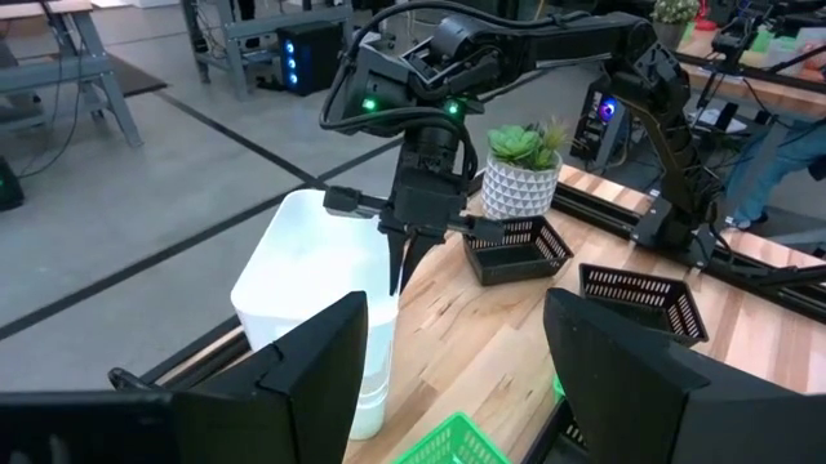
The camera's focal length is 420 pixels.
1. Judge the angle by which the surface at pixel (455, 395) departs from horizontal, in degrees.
0
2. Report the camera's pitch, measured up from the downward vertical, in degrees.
51
